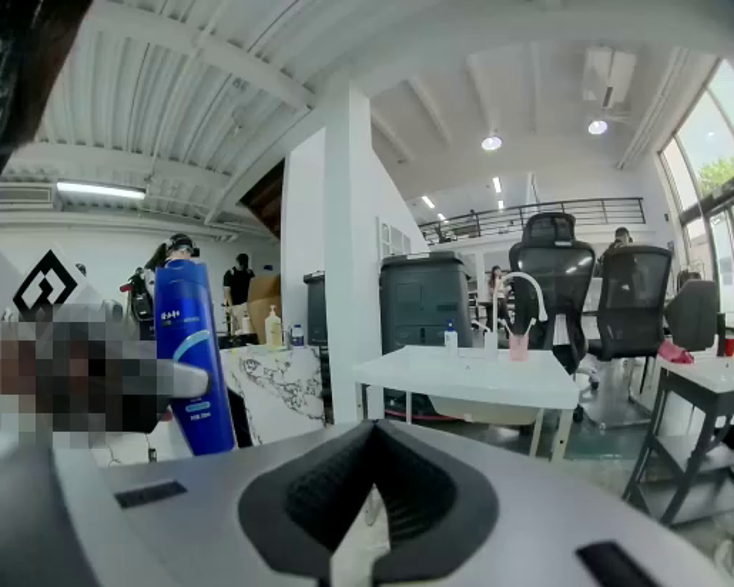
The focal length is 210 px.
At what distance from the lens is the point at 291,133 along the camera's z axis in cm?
175.8

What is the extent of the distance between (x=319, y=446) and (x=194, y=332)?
0.154m

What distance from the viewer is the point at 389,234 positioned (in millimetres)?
2855

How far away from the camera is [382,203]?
2.997m

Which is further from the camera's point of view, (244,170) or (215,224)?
(215,224)

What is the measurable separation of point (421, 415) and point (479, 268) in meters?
4.386

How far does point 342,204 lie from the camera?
1184 millimetres

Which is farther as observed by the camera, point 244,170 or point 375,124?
point 375,124

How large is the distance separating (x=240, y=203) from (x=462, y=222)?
539.5cm

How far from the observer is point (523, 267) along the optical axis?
0.920 m

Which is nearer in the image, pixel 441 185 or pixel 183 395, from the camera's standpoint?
pixel 183 395

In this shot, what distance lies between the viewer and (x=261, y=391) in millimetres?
950

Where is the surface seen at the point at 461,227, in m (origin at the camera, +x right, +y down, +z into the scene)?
(2.626, -1.909, 5.705)

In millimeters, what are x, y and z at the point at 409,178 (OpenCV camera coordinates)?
(1185, -3281, 5757)

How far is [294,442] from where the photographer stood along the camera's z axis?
74 mm

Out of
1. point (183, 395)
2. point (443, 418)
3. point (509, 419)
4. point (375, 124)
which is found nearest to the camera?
point (183, 395)

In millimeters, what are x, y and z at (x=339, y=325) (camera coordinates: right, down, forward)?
(-150, 175, 1170)

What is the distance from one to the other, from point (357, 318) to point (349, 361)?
0.237 metres

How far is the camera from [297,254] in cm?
200.6

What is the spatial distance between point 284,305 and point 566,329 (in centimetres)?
204.5

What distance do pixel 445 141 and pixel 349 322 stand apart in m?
5.829

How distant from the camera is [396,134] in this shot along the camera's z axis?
4.723m

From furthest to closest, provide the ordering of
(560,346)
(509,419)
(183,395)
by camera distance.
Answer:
(560,346) > (509,419) > (183,395)
